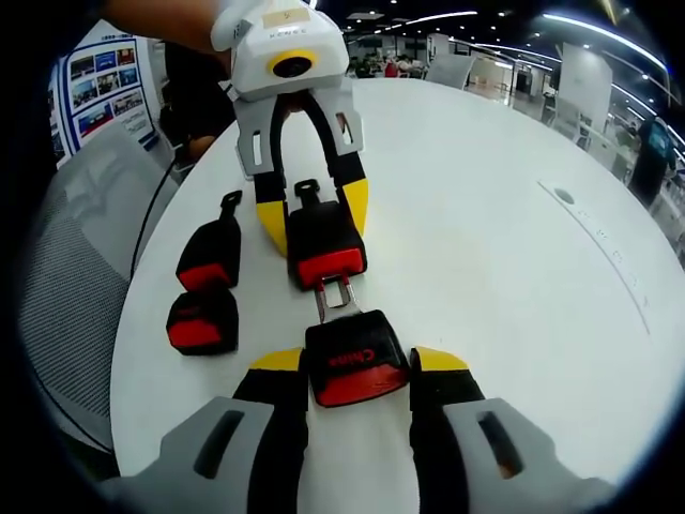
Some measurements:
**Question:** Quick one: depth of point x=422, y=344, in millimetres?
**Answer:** 127 millimetres

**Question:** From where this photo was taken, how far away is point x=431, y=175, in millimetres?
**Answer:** 261 millimetres

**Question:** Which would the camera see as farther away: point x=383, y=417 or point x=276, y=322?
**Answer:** point x=276, y=322

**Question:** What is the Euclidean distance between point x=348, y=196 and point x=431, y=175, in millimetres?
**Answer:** 147 millimetres

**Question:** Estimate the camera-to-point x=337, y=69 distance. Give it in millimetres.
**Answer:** 113 millimetres

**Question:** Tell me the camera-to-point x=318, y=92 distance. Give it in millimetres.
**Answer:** 139 millimetres

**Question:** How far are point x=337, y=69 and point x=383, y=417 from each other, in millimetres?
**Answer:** 213 millimetres

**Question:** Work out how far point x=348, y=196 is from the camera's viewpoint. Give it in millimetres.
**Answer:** 173 millimetres

